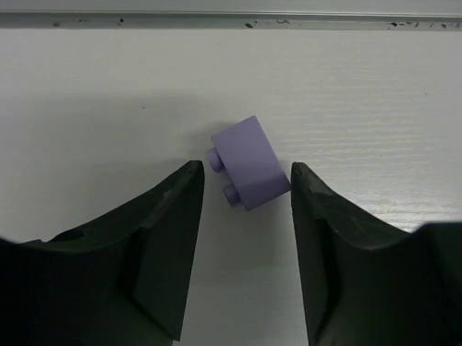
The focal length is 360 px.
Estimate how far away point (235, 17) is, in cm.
19.0
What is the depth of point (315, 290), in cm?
8.2
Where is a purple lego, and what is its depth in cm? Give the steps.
Pixel: (243, 152)
Edges: (227, 128), (264, 202)
Size in pixels = sqrt((264 - 227)^2 + (202 - 128)^2) = 83 px
True size ≈ 3.0 cm
Distance = focal length * true size / size in pixels = 360 * 3.0 / 83 = 13.0 cm
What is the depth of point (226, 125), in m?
0.167
